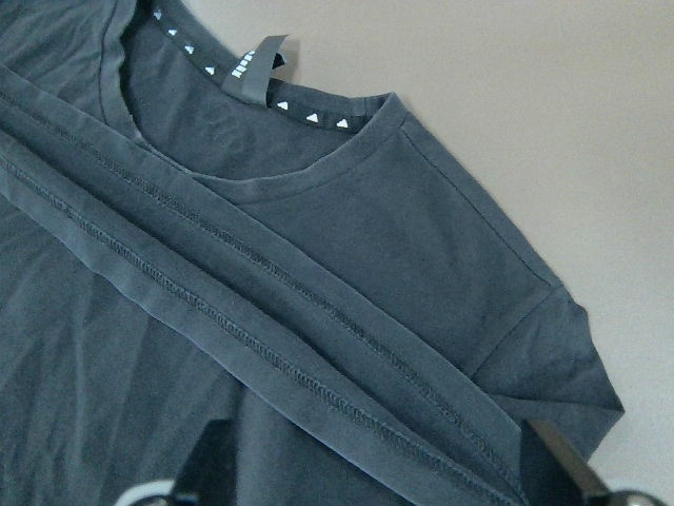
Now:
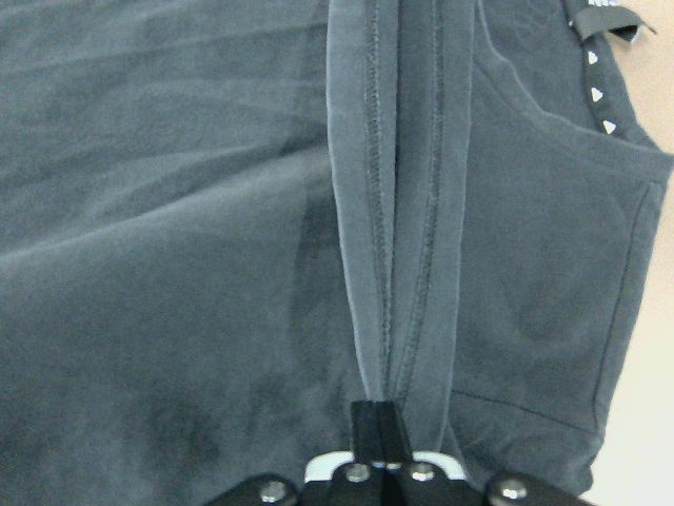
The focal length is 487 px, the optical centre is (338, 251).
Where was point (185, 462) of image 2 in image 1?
out of view
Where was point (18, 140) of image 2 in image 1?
out of view
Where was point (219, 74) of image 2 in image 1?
out of view
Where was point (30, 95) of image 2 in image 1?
out of view
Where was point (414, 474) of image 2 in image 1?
on the gripper
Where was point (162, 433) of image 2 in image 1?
out of view
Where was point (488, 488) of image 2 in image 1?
on the gripper
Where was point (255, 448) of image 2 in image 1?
out of view
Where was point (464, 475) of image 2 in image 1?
on the gripper
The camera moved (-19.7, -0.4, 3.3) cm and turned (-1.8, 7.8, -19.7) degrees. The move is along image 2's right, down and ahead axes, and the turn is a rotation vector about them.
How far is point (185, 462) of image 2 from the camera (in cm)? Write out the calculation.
In image 1: out of view, so can't triangulate
Depth ≈ 17.3 cm
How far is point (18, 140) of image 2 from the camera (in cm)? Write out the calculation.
In image 1: out of view, so can't triangulate
Depth ≈ 19.1 cm
